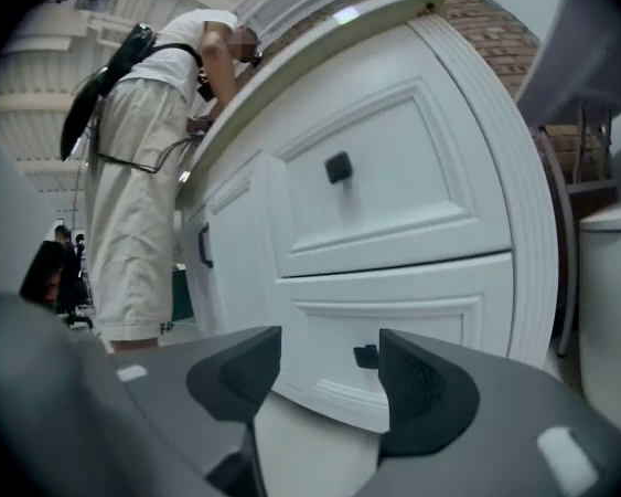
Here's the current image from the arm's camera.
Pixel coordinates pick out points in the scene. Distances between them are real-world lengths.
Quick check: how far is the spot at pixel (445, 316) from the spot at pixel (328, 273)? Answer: 13.0 cm
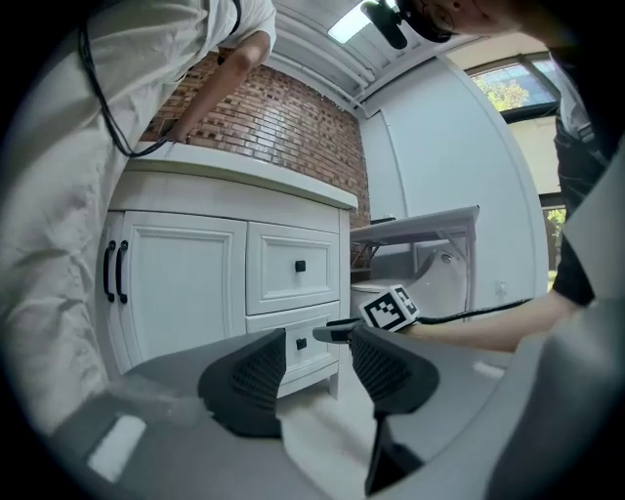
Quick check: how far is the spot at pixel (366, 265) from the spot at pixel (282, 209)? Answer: 92.6 cm
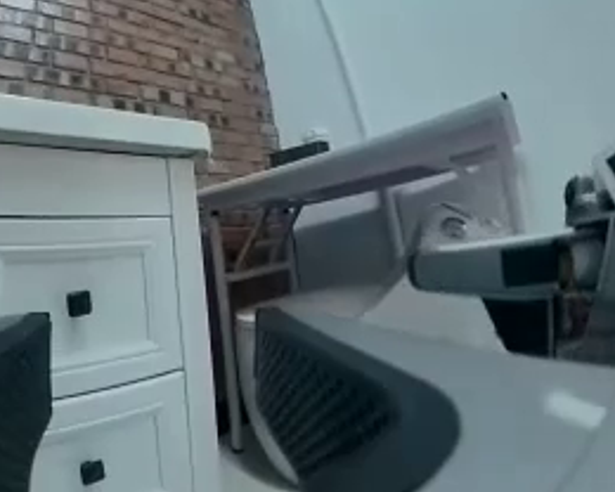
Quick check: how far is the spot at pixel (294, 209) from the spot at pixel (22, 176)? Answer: 90.6 cm
